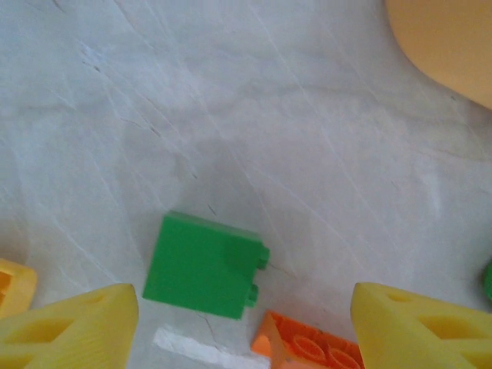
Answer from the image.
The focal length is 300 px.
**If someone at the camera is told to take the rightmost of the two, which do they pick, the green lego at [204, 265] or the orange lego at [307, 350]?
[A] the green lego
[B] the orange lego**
B

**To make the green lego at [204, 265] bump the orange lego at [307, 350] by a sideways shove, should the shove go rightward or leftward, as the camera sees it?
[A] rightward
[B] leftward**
A

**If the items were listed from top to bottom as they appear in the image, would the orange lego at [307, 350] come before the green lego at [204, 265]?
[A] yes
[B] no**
B

